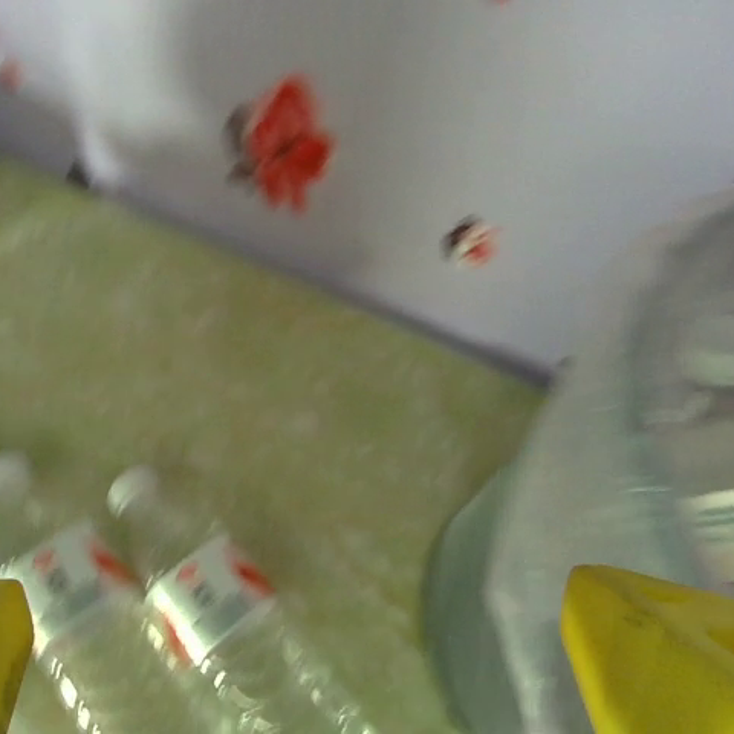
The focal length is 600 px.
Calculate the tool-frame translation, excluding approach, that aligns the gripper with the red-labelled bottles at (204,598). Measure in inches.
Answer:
left by 1.8in; down by 7.3in
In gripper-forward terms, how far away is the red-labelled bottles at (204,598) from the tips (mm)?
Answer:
180mm
